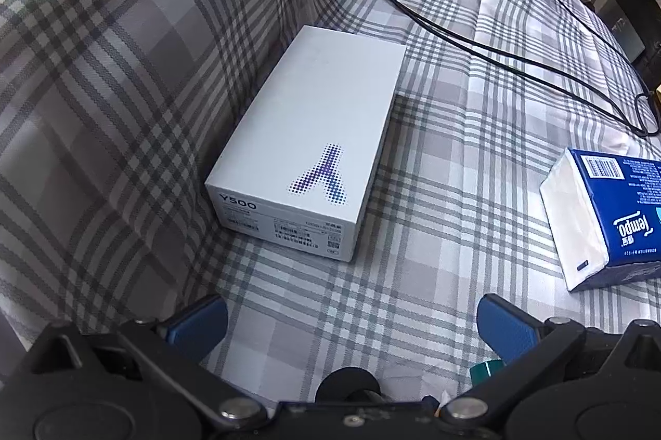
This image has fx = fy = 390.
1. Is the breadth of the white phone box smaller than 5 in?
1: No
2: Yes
2
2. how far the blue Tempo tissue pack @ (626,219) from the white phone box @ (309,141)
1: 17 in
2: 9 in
2
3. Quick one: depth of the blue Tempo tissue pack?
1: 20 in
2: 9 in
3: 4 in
2
